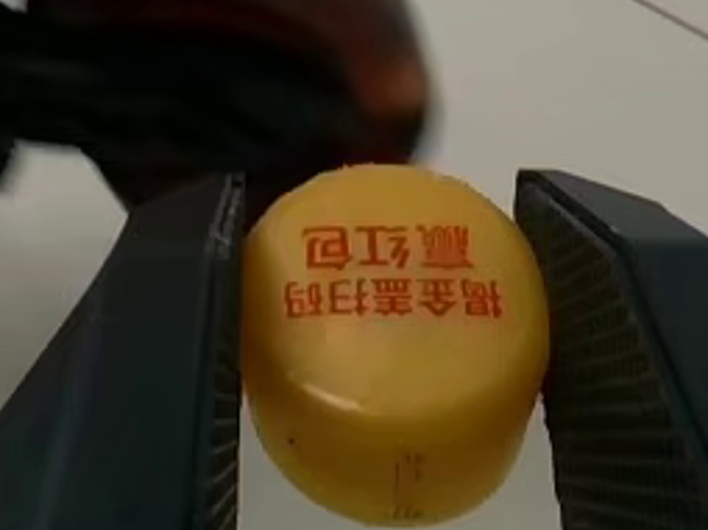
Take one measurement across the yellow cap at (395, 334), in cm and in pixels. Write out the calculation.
Real size ≈ 2.9 cm
Opposite edges: (395, 165), (395, 525)
Size in the image = 525 − 165 = 360 px
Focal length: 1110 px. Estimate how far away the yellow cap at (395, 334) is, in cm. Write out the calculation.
Distance from the camera = focal length × real size ÷ size in the image = 1110 × 2.9 ÷ 360 = 8.9 cm
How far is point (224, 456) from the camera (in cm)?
6.9
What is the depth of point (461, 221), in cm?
9.1
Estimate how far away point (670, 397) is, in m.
0.067
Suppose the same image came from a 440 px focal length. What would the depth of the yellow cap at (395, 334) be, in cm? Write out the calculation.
Distance from the camera = focal length × real size ÷ size in the image = 440 × 2.9 ÷ 360 = 3.5 cm
